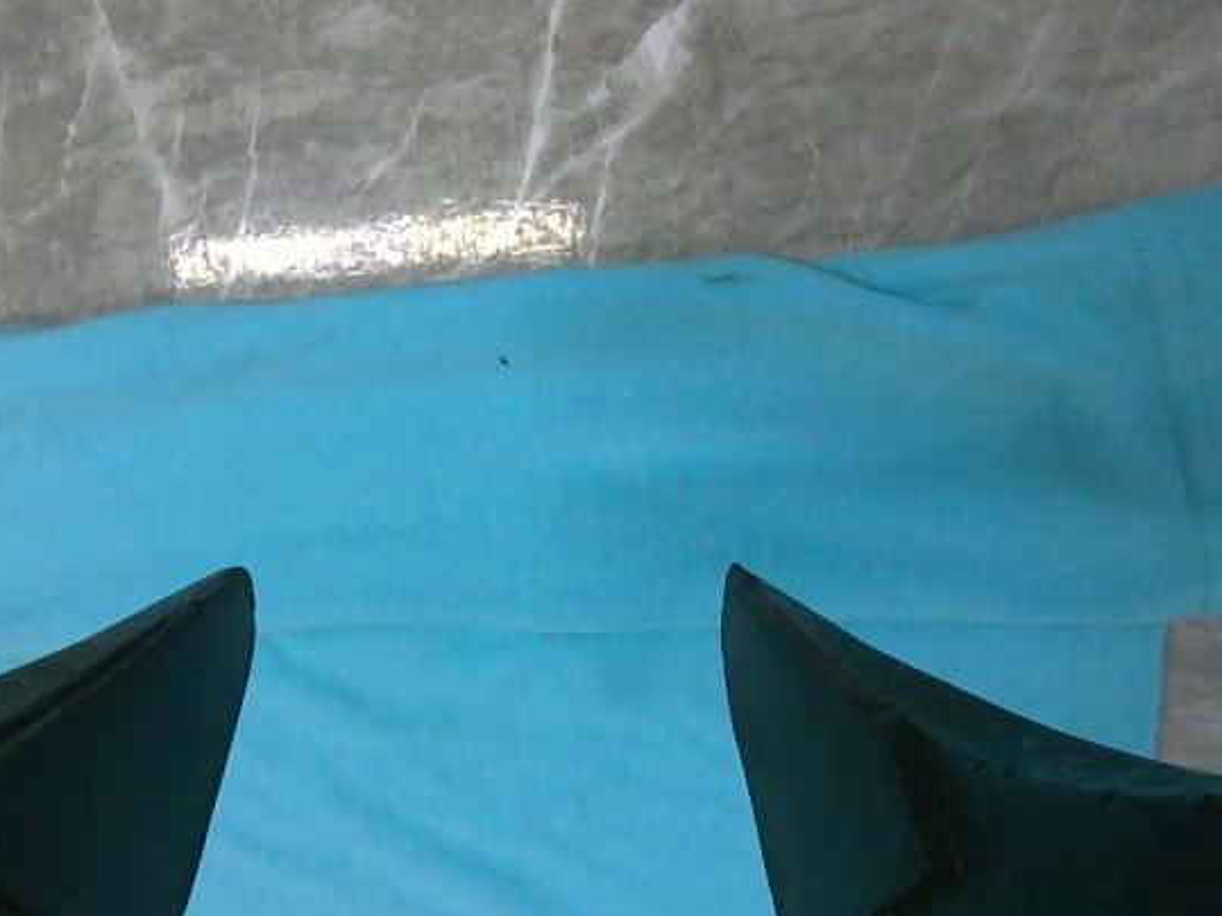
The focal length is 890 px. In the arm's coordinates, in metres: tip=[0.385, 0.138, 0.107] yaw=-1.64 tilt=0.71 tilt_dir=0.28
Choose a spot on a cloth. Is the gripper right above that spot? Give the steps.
Cloth: pixel (488, 493)
Spot straight below the gripper: (599, 479)
Offset right in the picture ≈ -0.030 m
Offset up in the picture ≈ -0.005 m
Picture right, in the arm's axes = (cos(yaw), sin(yaw)) = (cos(-1.64), sin(-1.64)) = (-0.069, -0.998)
Picture up, in the arm's axes = (-sin(yaw), cos(yaw)) = (0.998, -0.069)
Move = offset right * picture right + offset up * picture up = -0.030 * (-0.069, -0.998) + (-0.005) * (0.998, -0.069) = (-0.003, 0.030) m
Goal = tip + move = (0.385, 0.138) + (-0.003, 0.030) = (0.382, 0.168) m
Distance to move = sqrt((-0.003)^2 + 0.030^2) = 0.030 m
Lined up (within 0.02 m)? 0.030 >= 0.02, so no
